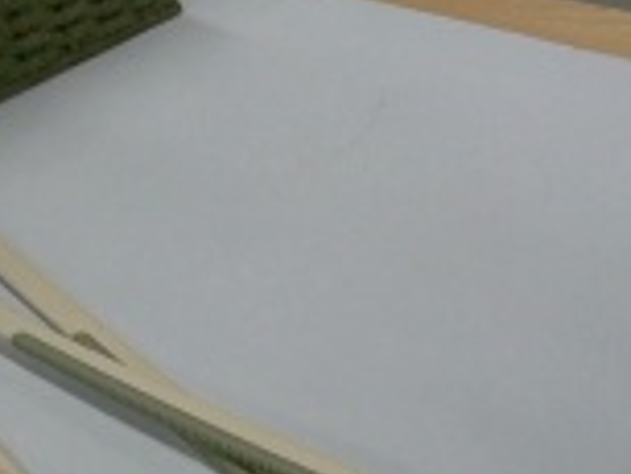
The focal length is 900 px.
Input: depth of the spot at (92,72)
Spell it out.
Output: four hundred ninety millimetres
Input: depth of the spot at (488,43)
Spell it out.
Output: four hundred seventy-eight millimetres
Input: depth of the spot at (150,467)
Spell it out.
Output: two hundred sixty-five millimetres
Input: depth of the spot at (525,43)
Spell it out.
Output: four hundred seventy-five millimetres
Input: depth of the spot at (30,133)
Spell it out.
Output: four hundred forty-one millimetres
